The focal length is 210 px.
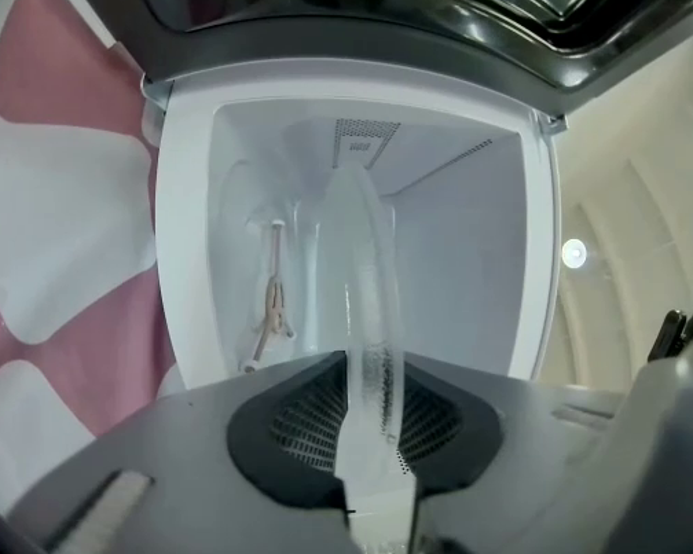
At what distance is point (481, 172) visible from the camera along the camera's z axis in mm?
139

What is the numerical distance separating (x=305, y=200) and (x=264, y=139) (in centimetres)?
22.5

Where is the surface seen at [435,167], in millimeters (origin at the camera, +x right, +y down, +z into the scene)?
(97, -121, 198)

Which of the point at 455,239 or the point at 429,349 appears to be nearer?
the point at 455,239

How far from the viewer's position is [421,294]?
0.292 meters

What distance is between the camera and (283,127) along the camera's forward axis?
10.5 cm

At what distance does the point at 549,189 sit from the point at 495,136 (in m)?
0.055

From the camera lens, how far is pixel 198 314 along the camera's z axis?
9.2 cm

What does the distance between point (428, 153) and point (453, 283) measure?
0.461 ft

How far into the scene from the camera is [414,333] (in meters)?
0.316

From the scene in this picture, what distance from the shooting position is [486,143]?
0.372 feet

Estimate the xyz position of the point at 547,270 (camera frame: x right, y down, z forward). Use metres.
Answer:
(0.142, -0.002, 0.110)

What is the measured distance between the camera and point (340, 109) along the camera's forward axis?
85 mm

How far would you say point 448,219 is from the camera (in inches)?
8.10

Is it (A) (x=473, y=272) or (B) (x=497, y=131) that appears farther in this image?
(A) (x=473, y=272)

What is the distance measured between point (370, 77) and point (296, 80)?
36mm

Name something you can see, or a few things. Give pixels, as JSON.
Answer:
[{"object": "roller ring", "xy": [271, 303]}, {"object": "glass plate", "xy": [366, 319]}]
